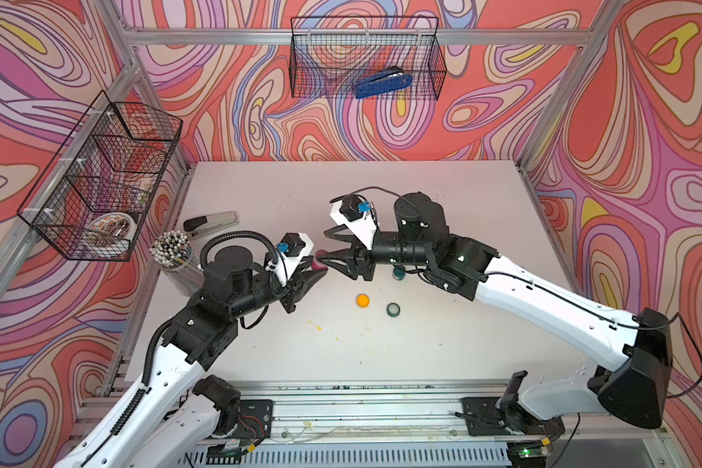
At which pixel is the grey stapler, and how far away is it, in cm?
(219, 219), 105.8 cm
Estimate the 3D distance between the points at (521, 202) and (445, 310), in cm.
46.9
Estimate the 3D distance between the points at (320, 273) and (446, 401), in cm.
42.2
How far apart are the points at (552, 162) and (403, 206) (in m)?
0.819
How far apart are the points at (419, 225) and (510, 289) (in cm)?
14.7
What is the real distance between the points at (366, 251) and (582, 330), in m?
0.302
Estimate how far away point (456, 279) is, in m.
0.514
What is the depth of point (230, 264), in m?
0.532
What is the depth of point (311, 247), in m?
0.603
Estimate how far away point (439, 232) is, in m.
0.531
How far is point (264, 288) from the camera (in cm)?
59.8
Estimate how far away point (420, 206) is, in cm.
53.0
